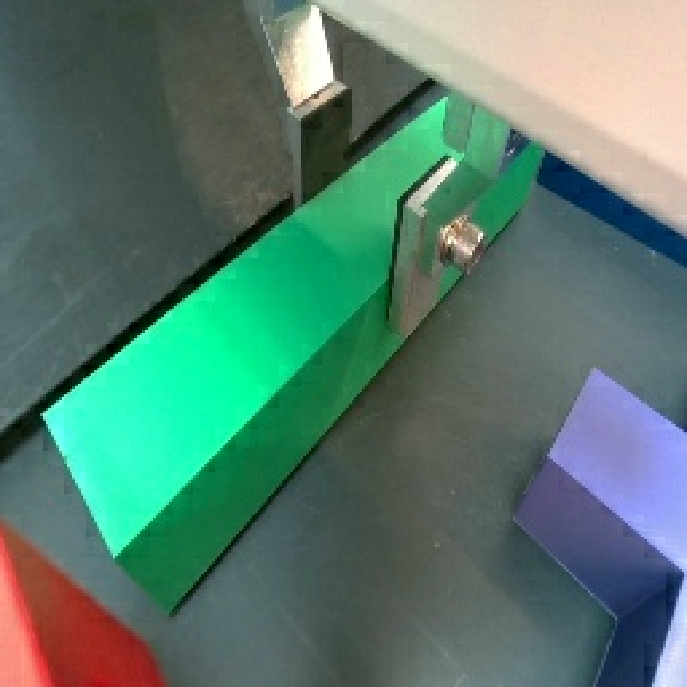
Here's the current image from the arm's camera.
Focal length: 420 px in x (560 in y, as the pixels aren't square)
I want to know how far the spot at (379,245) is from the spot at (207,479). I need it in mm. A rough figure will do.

81

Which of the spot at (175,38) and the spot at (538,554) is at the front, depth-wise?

spot at (538,554)

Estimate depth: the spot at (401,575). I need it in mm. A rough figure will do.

123

